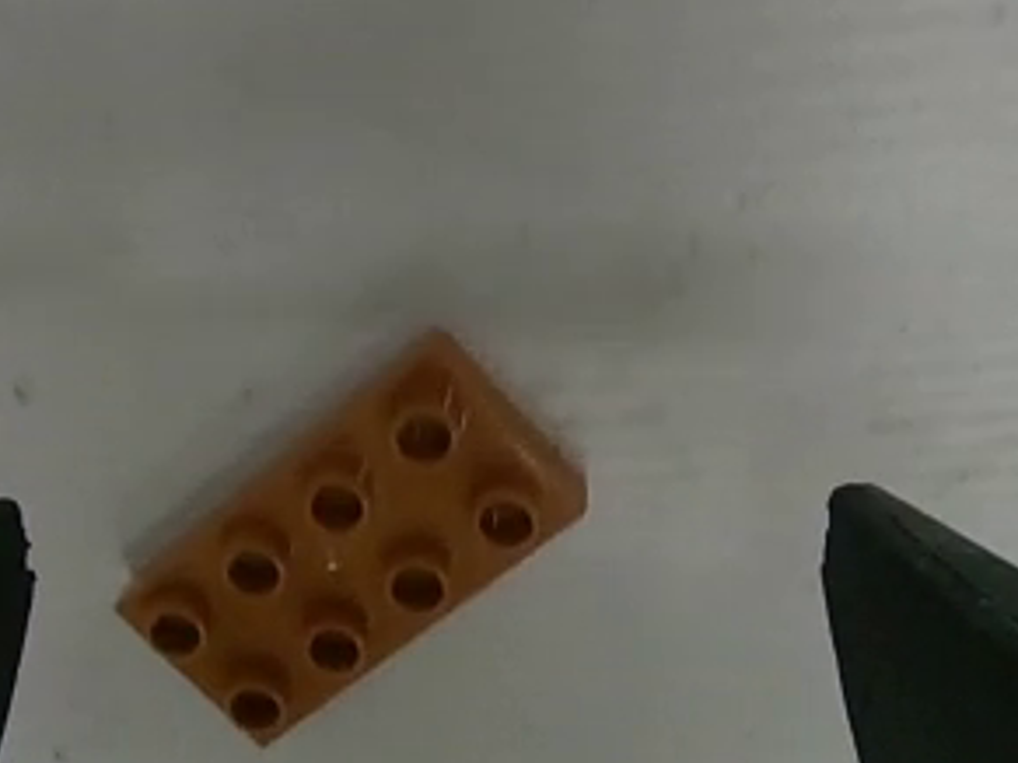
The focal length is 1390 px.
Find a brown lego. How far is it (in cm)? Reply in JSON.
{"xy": [421, 488], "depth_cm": 18.8}
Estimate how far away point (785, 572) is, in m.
0.197
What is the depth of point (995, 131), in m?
0.172
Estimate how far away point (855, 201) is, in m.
0.177
